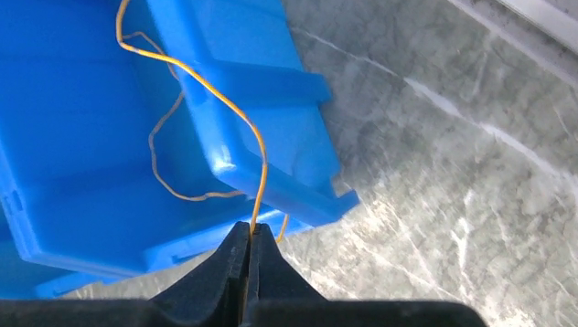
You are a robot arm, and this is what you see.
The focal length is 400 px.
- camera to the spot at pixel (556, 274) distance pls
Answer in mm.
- Roughly 192 millimetres.
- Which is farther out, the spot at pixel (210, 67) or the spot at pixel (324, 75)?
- The spot at pixel (324, 75).
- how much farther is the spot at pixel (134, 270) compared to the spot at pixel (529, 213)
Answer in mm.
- Roughly 48 millimetres.
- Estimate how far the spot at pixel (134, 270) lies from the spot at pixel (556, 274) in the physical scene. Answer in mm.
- Roughly 230 millimetres.
